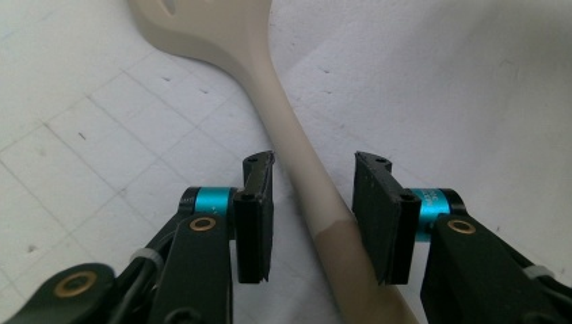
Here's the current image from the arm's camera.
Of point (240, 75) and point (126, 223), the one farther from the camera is point (240, 75).
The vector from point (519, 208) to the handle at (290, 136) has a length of 95 millimeters.
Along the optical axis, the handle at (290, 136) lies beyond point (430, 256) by 47 millimeters.
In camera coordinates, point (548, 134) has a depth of 134 millimeters.
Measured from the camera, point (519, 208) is 116 millimeters away.
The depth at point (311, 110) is 132 millimeters.
